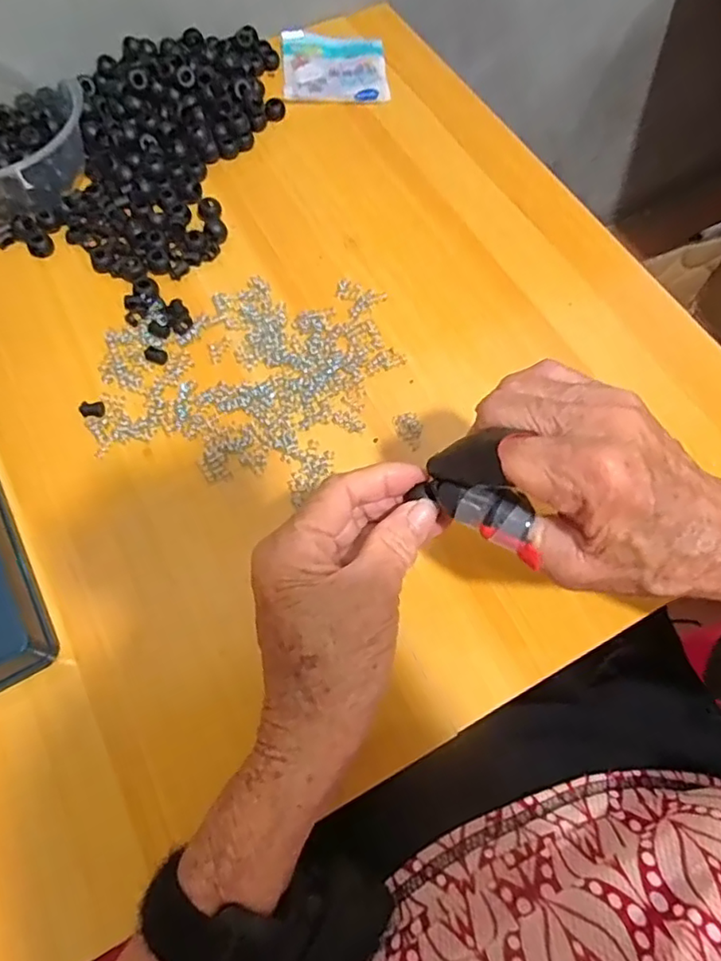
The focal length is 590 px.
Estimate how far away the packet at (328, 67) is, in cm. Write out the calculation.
Endpoints: (281, 65), (386, 68)
Real size ≈ 9.6 cm
Apparent size = √((386 − 281)² + (68 − 65)²) = 105 px
Depth = focal length × real size ÷ apparent size = 590 × 9.6 ÷ 105 = 53.9 cm
